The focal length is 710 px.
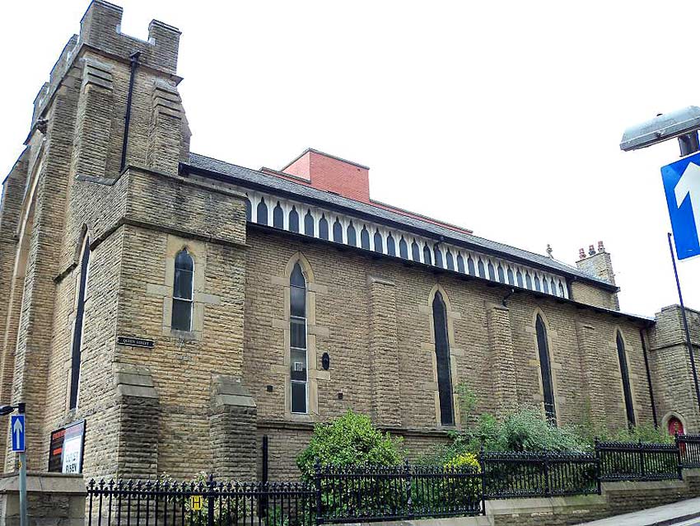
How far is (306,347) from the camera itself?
65.3 ft

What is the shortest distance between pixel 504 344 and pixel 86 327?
13883 mm

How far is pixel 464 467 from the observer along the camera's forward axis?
16.2m

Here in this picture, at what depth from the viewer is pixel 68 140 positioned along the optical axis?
21562mm

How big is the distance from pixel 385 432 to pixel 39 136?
1519cm

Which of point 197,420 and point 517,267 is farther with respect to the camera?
point 517,267

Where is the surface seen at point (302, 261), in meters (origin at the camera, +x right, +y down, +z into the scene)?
(-1.37, -0.04, 20.72)

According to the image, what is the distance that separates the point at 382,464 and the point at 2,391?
11.2 meters

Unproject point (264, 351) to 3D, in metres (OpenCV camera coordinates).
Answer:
(-2.26, 2.35, 18.92)

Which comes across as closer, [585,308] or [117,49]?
[117,49]

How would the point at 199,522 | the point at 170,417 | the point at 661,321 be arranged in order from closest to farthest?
the point at 199,522 → the point at 170,417 → the point at 661,321

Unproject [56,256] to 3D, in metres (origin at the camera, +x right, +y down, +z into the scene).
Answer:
(-8.42, -0.18, 20.48)

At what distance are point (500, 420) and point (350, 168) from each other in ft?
59.9

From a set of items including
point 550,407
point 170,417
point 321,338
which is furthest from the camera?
point 550,407

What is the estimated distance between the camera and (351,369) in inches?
813

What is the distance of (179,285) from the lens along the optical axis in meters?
16.9

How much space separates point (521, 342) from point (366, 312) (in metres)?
7.32

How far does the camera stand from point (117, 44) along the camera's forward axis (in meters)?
22.0

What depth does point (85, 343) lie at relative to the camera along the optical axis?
17.0 metres

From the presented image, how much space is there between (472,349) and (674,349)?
12.3m

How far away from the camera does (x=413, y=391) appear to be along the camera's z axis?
21.9 m

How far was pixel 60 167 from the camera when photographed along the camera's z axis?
835 inches

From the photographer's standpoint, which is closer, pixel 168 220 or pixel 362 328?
pixel 168 220
